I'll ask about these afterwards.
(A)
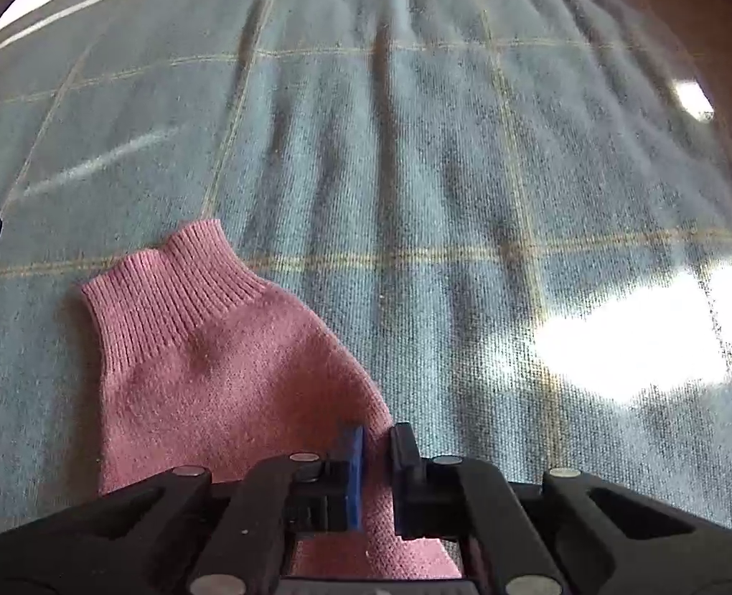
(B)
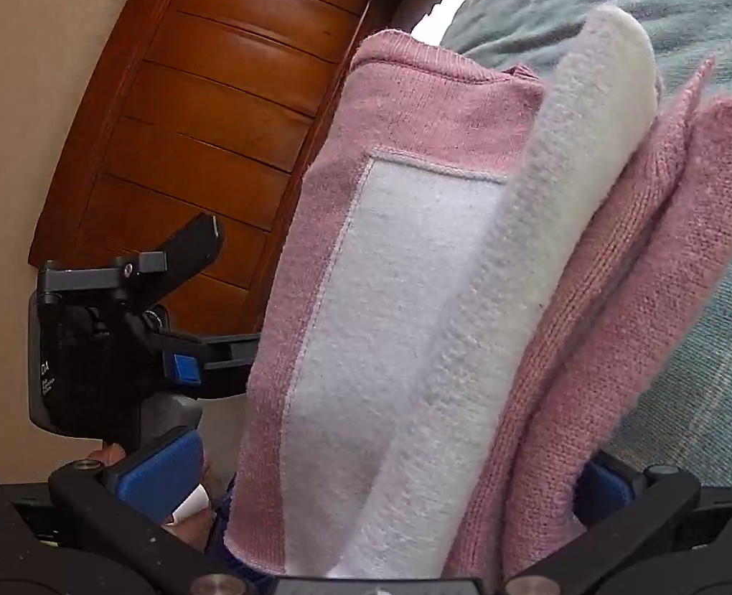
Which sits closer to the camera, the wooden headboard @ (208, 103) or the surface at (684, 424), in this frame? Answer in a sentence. The surface at (684, 424) is closer to the camera.
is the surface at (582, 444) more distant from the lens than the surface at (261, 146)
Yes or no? no
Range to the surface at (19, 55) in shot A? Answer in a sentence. Its depth is about 14.5 in.
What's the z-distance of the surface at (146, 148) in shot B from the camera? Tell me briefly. Estimated at 39.1 in.
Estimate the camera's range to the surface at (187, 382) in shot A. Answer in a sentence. The surface at (187, 382) in shot A sits about 7.0 in away.
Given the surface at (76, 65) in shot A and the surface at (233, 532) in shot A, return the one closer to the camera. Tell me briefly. Closer: the surface at (233, 532) in shot A
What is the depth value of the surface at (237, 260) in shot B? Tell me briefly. Looks like 41.6 in.
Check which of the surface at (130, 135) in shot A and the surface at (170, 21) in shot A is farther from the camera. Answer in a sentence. My answer is the surface at (170, 21) in shot A.
